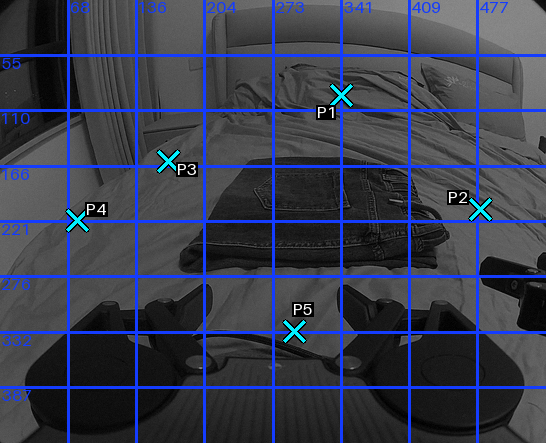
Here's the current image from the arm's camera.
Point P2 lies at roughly 0.384 m from the camera.
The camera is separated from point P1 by 0.868 m.
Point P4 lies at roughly 0.391 m from the camera.
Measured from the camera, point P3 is 0.566 m away.
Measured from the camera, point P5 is 0.234 m away.
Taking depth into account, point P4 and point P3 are 0.264 m apart.
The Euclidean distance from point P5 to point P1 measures 0.922 m.
